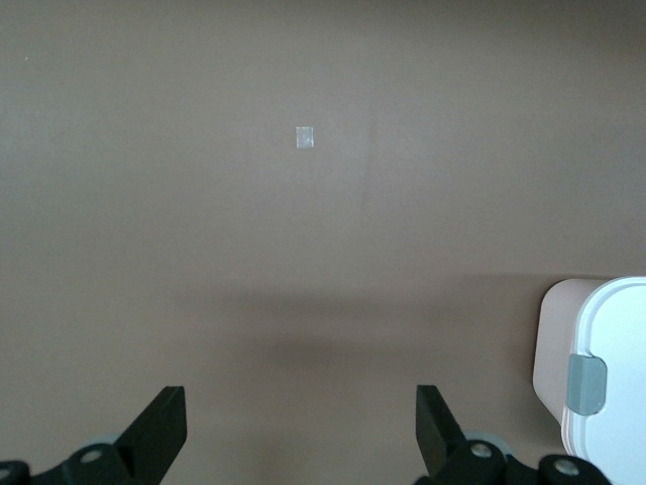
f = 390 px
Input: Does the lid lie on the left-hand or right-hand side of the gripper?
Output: Hmm, right.
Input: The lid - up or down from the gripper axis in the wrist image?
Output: Down in the wrist-cam view.
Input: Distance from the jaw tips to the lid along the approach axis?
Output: 255 millimetres more.
